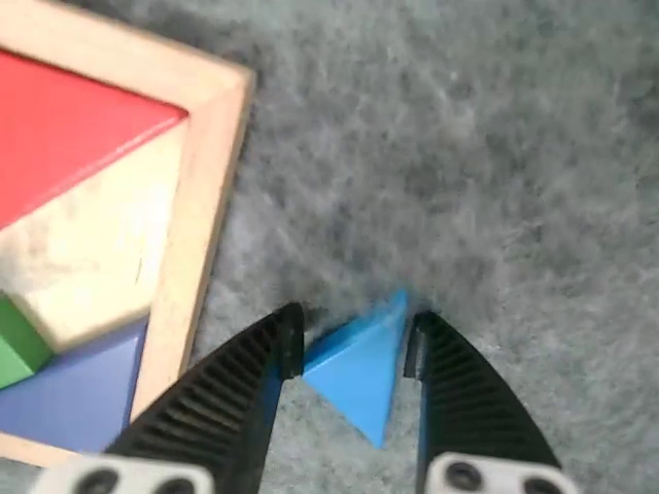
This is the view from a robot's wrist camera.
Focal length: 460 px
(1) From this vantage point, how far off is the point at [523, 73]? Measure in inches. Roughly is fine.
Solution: The depth of the point at [523, 73] is 4 in.
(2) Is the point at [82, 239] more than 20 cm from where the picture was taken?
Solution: No.
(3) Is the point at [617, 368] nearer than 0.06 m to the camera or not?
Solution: No.
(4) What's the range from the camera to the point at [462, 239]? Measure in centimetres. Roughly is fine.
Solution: The distance from the camera to the point at [462, 239] is 11 cm.
